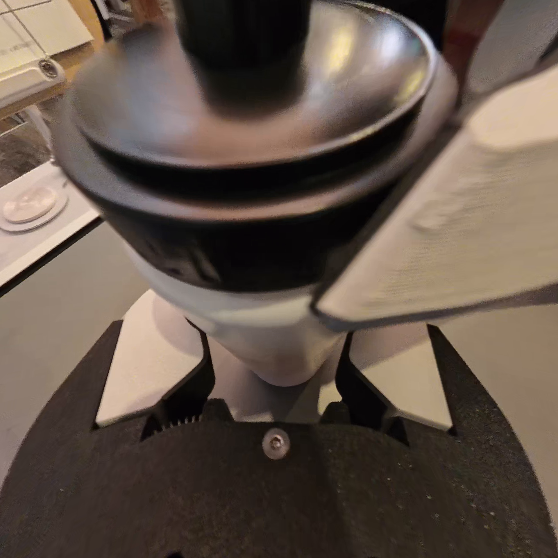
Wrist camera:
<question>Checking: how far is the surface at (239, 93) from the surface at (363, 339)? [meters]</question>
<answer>My estimate is 0.075 m.</answer>
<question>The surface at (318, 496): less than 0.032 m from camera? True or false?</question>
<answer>false</answer>
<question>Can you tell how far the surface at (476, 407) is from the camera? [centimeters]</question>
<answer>Around 6.1 cm.</answer>
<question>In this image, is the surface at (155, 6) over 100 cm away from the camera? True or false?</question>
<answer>true</answer>
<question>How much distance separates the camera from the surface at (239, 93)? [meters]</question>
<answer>0.036 m, roughly.</answer>
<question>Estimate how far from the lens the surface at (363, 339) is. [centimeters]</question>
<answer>The surface at (363, 339) sits about 8.0 cm away.</answer>
